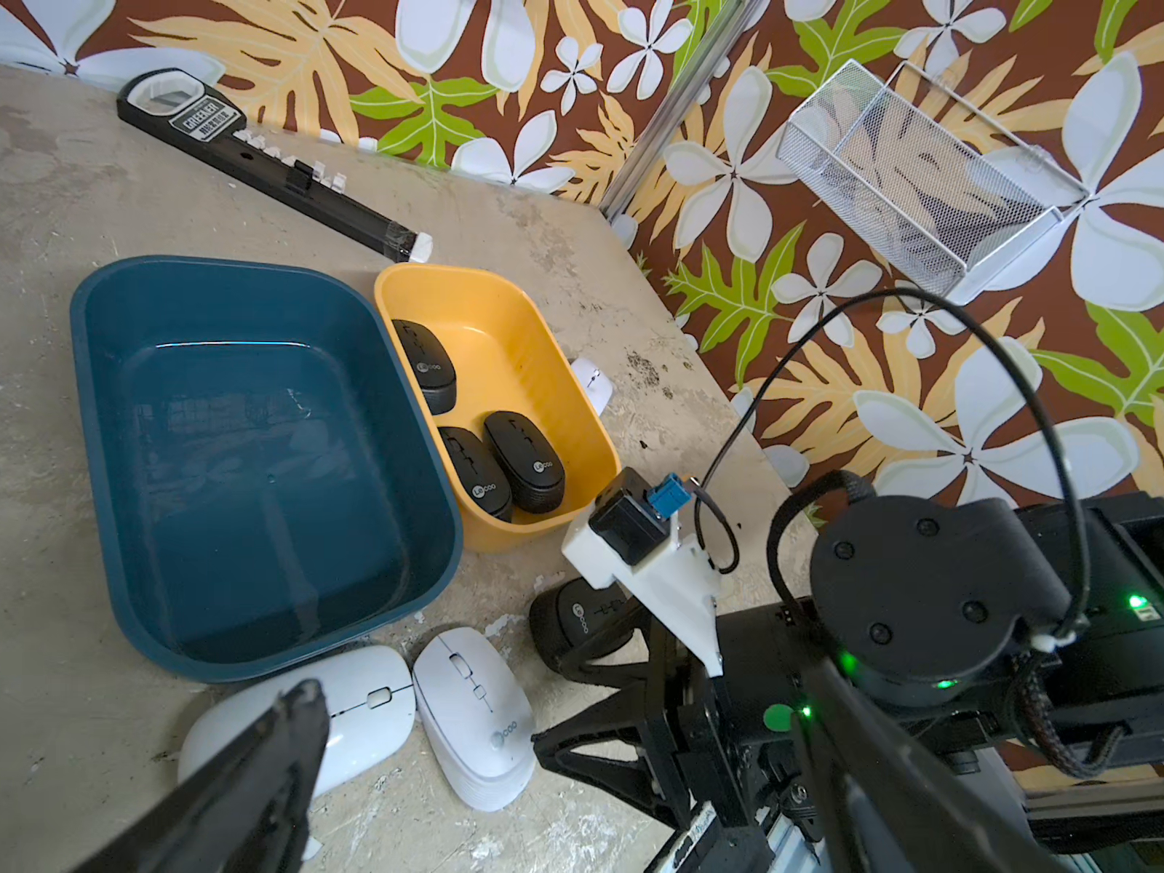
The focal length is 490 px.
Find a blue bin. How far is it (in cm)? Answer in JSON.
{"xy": [281, 532], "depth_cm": 30.9}
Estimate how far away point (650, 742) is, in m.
0.215
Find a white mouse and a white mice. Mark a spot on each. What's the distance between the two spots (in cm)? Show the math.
White mouse: at (475, 711), depth: about 28.9 cm
White mice: at (364, 677), depth: about 27.2 cm
Offset in the image plane: about 6.4 cm
Depth offset = 28.9 - 27.2 = 1.7 cm
Straight-line distance = sqrt(offset in the image plane^2 + depth offset^2) = sqrt(6.4^2 + 1.7^2) = 6.6 cm
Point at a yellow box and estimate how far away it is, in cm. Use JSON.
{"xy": [480, 313], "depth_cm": 50.0}
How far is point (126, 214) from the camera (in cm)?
37.2
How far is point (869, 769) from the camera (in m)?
0.078
